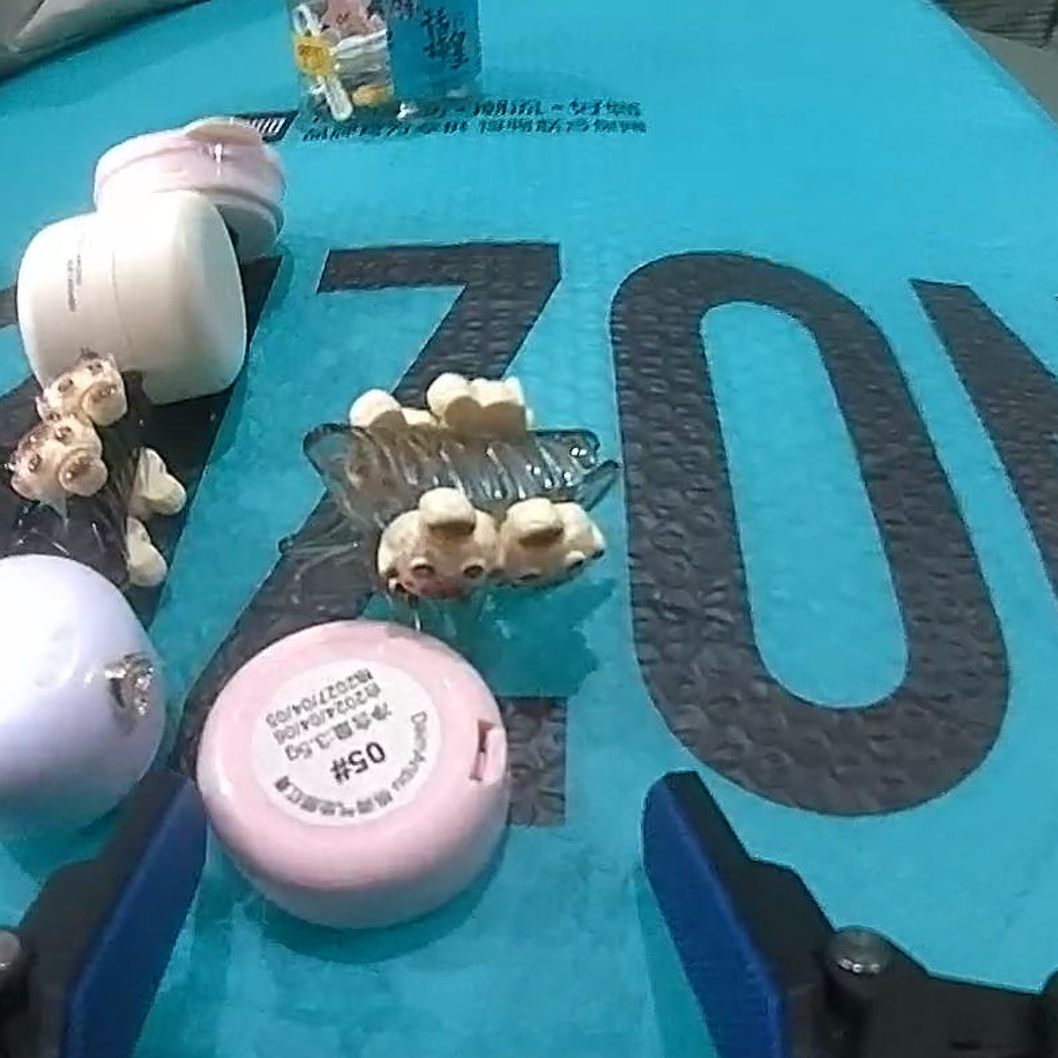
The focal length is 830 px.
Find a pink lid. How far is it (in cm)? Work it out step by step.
Position in the image: (350, 761)
Opposite edges: (310, 629), (404, 919)
Span in the image = sqrt((404 - 310)^2 + (919 - 629)^2) = 305 px
Real span ≈ 4.8 cm
Depth = focal length * real span / span in the image = 830 * 4.8 / 305 = 13.1 cm
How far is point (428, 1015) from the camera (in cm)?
11.4
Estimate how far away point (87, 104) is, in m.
0.369
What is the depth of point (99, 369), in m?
0.161
